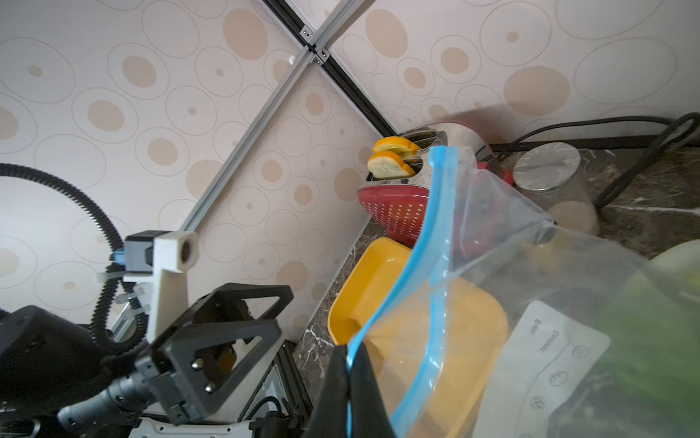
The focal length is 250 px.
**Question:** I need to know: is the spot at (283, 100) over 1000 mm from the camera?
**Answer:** no

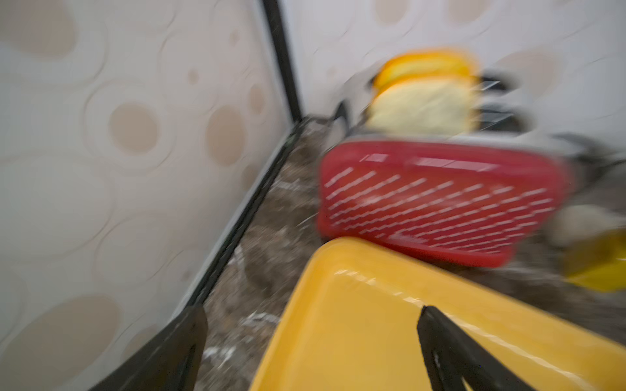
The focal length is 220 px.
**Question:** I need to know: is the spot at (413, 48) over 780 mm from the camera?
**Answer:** no

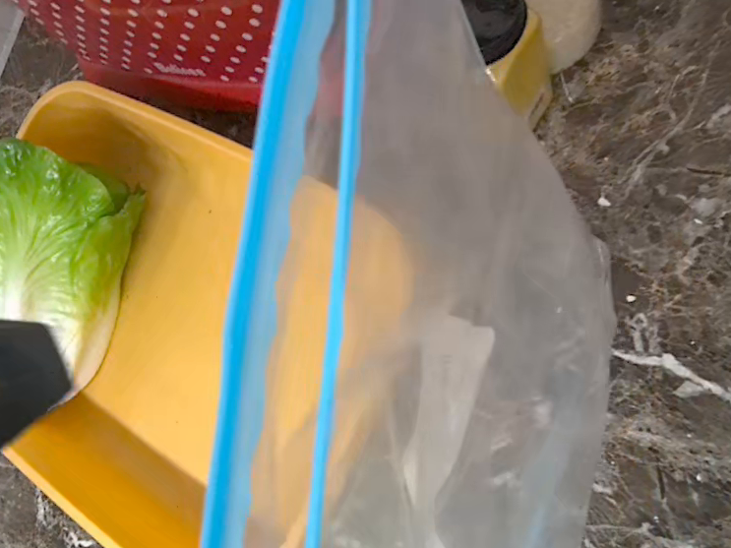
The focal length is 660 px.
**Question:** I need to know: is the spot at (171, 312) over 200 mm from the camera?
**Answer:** yes

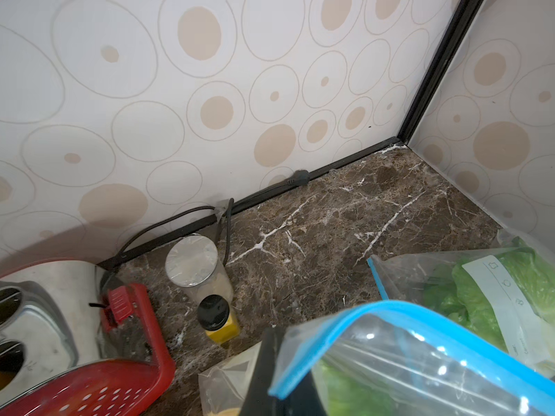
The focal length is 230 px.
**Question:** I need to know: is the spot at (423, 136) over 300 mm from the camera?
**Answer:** yes

